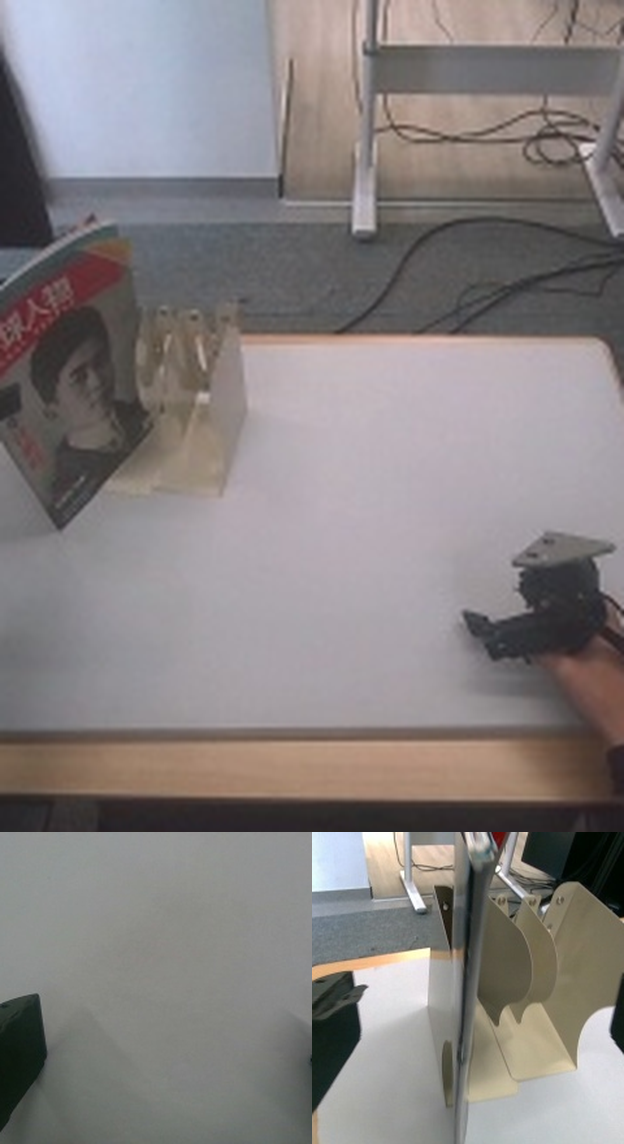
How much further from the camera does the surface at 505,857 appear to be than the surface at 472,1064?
It's 172.5 cm deeper.

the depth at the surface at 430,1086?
Around 30.1 cm.

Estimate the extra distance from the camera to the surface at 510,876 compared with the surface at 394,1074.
The surface at 510,876 is 183.0 cm farther back.

